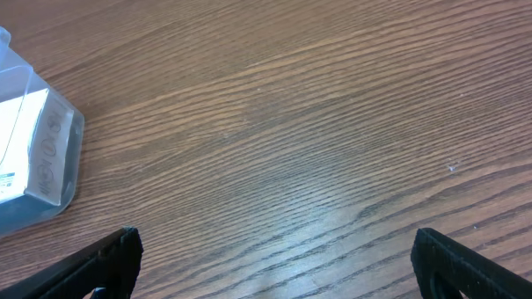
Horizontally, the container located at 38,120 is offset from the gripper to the left.
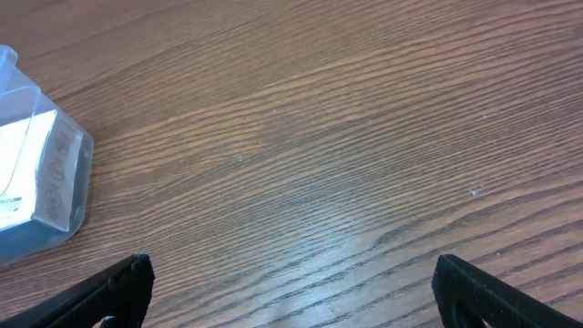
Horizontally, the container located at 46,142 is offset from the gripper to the left.
